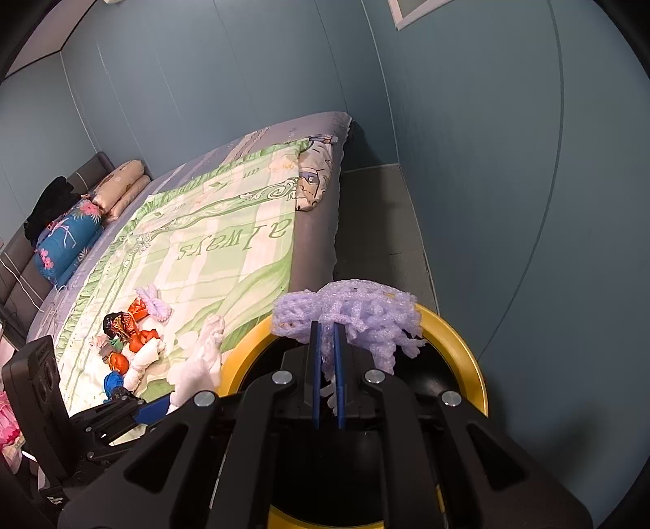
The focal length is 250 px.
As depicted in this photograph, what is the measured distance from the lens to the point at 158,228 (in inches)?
31.81

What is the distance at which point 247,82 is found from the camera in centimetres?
127.5

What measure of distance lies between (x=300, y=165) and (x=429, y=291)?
63.8cm

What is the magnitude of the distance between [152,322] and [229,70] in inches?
64.01

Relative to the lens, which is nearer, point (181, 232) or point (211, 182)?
point (181, 232)

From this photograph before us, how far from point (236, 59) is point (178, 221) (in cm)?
124.8

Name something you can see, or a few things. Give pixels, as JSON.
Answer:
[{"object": "purple foam net", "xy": [353, 313]}]

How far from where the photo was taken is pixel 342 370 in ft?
0.294

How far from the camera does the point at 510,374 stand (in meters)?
0.249

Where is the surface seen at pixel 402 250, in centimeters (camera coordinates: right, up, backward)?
(33.1, 5.9, -105.4)

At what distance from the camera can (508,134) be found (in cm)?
19.6

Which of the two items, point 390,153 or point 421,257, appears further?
point 390,153

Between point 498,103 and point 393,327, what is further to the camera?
point 498,103

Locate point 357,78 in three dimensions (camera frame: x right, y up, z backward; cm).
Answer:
(19.0, 114.2, -122.1)

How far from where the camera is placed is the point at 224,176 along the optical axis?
0.859 meters

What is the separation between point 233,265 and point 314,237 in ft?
0.640

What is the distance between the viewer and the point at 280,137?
3.803ft

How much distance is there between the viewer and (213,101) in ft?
4.496
